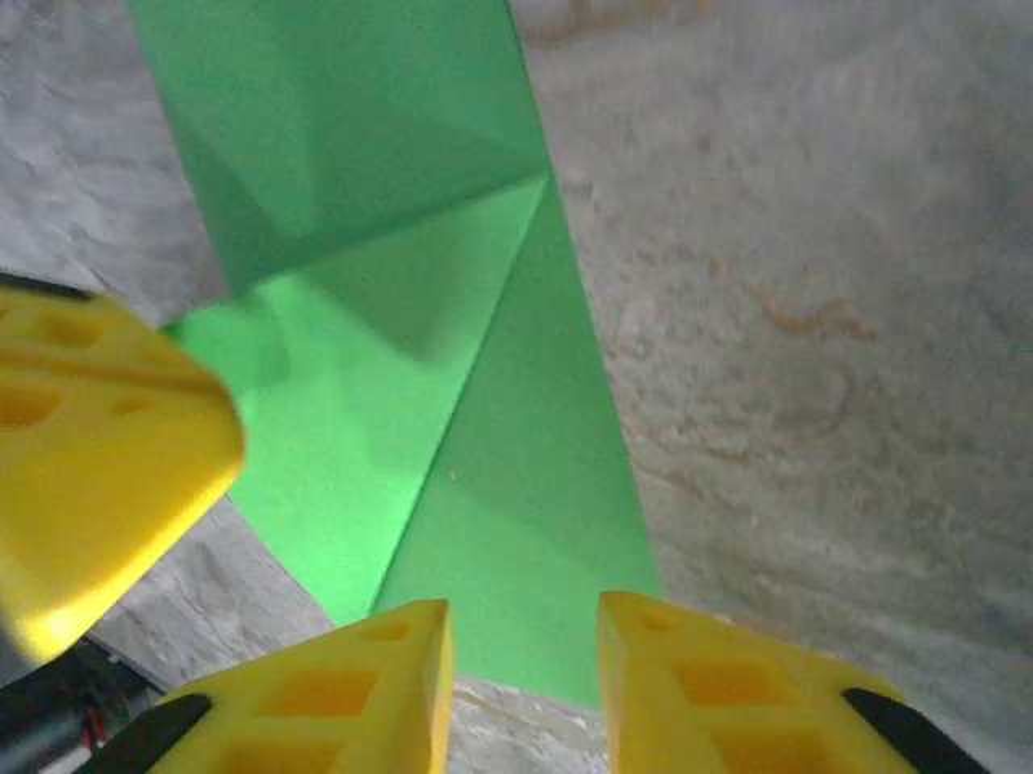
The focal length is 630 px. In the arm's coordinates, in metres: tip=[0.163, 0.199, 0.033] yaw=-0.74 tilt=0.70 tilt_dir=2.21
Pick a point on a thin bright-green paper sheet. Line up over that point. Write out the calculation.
Thin bright-green paper sheet: pixel (404, 347)
Where the gripper would land: (602, 561)
Error right in the picture ≈ -0.045 m
Error up in the picture ≈ 0.032 m
Picture right, in the arm's axes = (cos(yaw), sin(yaw)) = (cos(-0.74), sin(-0.74)) = (0.738, -0.674)
Picture up, in the arm's axes = (-sin(yaw), cos(yaw)) = (0.674, 0.738)
Move = error right * picture right + error up * picture up = -0.045 * (0.738, -0.674) + 0.032 * (0.674, 0.738) = (-0.012, 0.054) m
Target = tip + move = (0.163, 0.199) + (-0.012, 0.054) = (0.151, 0.253) m
Distance to move = sqrt((-0.012)^2 + 0.054^2) = 0.055 m
Already lined up (within 0.02 m)? 0.055 >= 0.02, so no
